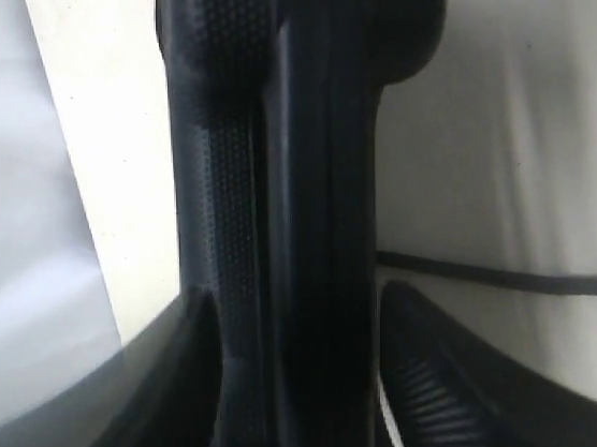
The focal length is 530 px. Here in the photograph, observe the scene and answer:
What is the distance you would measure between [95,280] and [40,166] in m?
0.11

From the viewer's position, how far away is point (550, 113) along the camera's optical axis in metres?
0.21

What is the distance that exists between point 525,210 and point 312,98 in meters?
0.16

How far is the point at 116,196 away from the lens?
43.5 centimetres

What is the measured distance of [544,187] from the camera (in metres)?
0.22

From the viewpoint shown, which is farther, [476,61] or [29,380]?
[29,380]

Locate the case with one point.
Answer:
(273,189)

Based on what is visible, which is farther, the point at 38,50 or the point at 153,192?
the point at 38,50

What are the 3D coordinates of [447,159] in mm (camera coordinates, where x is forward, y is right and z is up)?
(245, 69, 30)

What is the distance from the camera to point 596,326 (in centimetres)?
22.0

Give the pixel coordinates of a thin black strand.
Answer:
(508, 278)

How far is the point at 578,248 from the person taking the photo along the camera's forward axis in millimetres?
218

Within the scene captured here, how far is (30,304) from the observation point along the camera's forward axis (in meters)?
0.42

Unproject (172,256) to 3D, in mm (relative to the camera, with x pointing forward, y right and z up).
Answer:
(402, -96, -25)

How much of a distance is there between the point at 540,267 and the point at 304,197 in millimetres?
164

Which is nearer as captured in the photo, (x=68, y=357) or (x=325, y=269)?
(x=325, y=269)

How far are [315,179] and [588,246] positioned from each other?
0.16 metres

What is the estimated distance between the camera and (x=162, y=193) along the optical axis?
0.39 metres

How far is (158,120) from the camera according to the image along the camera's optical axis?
0.38 meters
